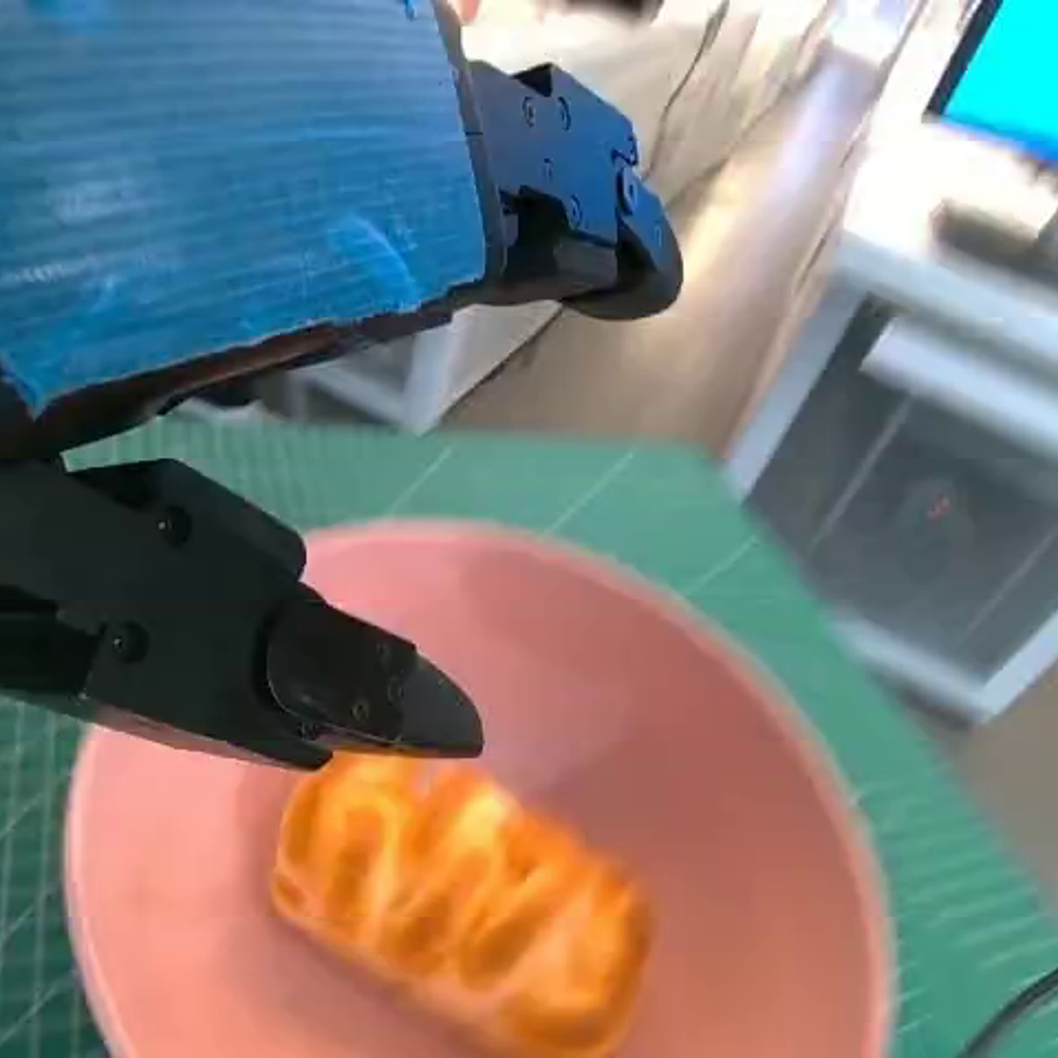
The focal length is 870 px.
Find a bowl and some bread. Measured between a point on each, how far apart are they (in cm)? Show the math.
Bowl: pixel (633, 726), depth ~ 30.2 cm
Bread: pixel (413, 865), depth ~ 22.7 cm
Offset across the image ~ 7.2 cm
Depth offset = 30.2 - 22.7 = 7.5 cm
Distance = sqrt(offset across the image**2 + depth offset**2) = sqrt(7.2**2 + 7.5**2) = 10.4 cm
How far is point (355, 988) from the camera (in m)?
0.233
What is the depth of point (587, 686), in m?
0.309
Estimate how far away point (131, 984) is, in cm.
16.4
